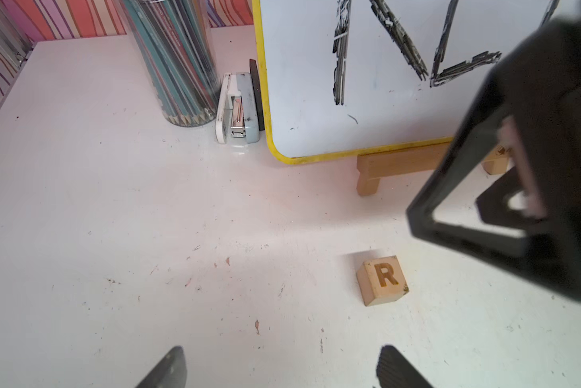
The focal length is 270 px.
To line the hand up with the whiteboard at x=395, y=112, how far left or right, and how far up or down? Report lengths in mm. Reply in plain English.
102 mm right and 53 mm up should do it.
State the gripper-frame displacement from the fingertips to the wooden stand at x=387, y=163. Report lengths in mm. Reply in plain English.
Move 98 mm right, 13 mm up and 175 mm forward.
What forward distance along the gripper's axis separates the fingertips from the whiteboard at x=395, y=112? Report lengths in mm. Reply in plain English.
About 187 mm.
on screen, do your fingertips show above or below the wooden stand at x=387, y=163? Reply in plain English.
The fingertips appear below the wooden stand at x=387, y=163 in the photo.
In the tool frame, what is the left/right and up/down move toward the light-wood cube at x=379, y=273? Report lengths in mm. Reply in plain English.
In the gripper's own frame, pointing the fingers straight at the light-wood cube at x=379, y=273 calls for a shift of 81 mm right and 53 mm down.
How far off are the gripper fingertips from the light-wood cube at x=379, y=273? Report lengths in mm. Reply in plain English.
147 mm in a straight line.
